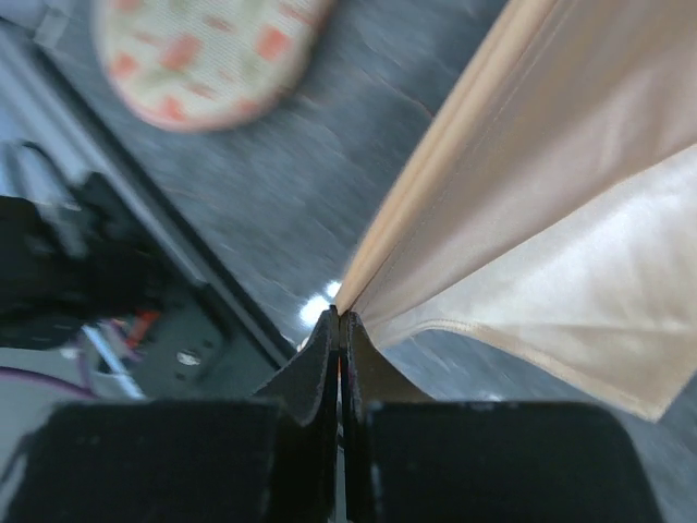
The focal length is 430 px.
The camera sees point 167,37 at a depth of 11.3in.
Point 229,59 has a depth from the camera of 10.7in.
The z-distance from the camera to point 247,58 is 10.6in.
Measured in 3D, the distance from point 208,111 to point 366,72 is 4.2in.
Comparing how far point 391,142 and point 616,193 are from the camera, the farther is point 391,142.
